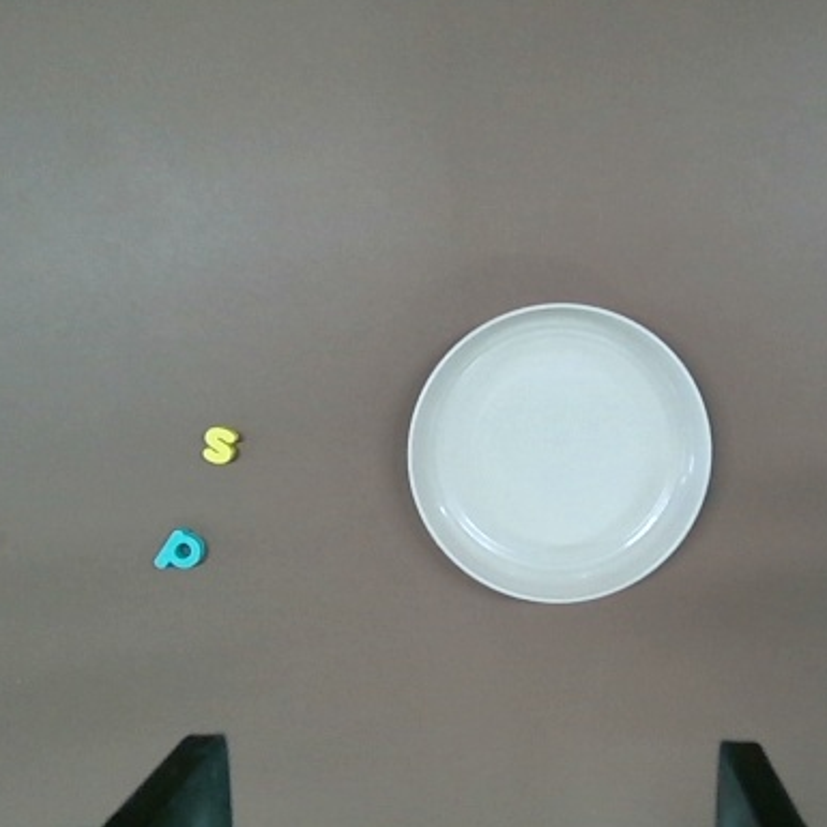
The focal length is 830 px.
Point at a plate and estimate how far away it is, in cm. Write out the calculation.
Location: (561, 437)
Opposite edges: (409, 453), (709, 453)
Apparent size = 709 - 409 = 300 px
Physical size ≈ 19.7 cm
Depth = focal length × physical size / apparent size = 830 × 19.7 / 300 = 54.5 cm
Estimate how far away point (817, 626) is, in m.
0.588
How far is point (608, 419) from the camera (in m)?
0.558
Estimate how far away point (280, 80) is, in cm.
52.4
